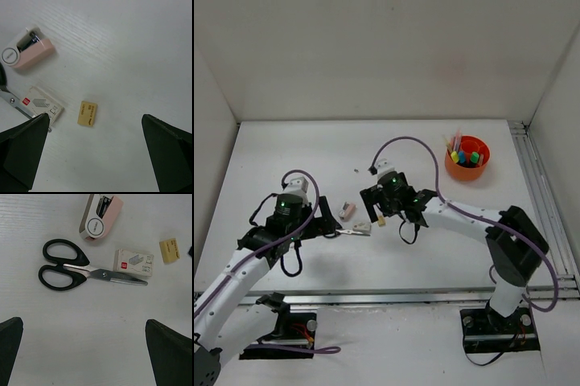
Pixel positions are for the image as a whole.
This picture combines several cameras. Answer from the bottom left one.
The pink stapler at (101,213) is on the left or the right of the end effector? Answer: right
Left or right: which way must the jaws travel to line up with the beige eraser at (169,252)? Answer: right
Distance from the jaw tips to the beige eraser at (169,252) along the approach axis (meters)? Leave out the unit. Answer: 0.160
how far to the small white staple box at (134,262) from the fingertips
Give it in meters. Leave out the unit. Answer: 0.158
